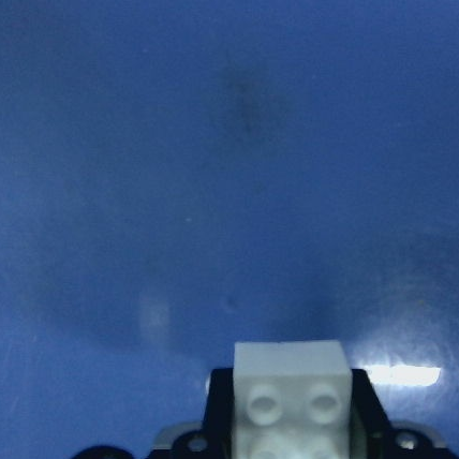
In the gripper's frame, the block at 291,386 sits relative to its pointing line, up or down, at 0.013 m up.
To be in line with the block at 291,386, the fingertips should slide 0.002 m left.
